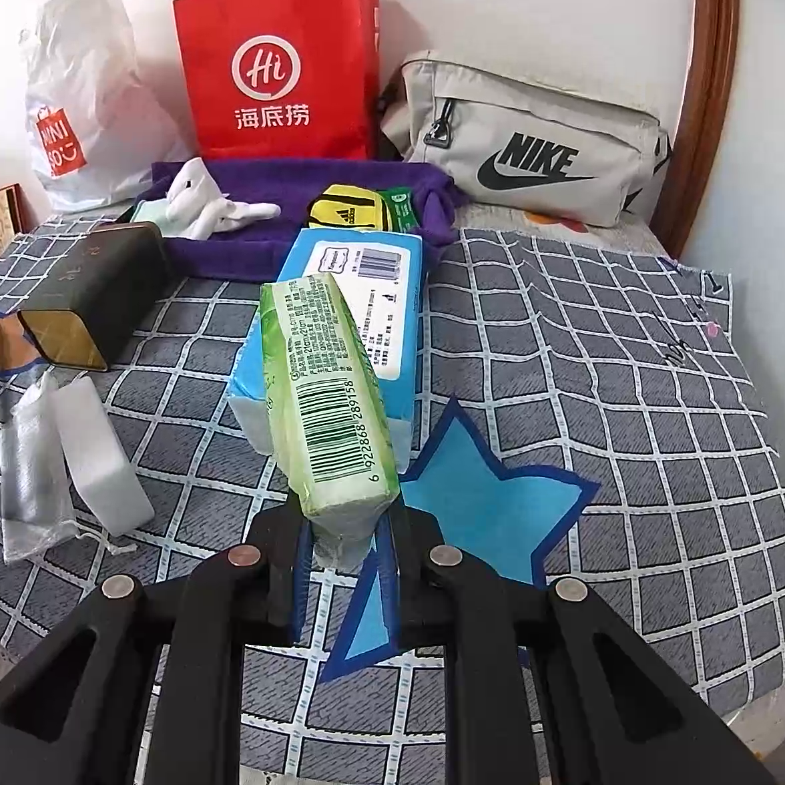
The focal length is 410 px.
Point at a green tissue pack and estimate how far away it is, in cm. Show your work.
Pixel: (329, 397)
Edges: (270, 437), (384, 412)
Size in the image = √((384 - 270)² + (437 - 412)²) = 117 px
Actual size ≈ 3.1 cm
Depth = focal length × actual size / size in the image = 410 × 3.1 / 117 = 10.9 cm
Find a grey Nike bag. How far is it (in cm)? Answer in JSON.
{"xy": [529, 144], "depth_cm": 37.5}
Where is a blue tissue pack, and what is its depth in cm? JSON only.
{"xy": [370, 291], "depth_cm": 23.3}
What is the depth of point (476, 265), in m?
0.350
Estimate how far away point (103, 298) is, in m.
0.256
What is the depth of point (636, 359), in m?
0.265
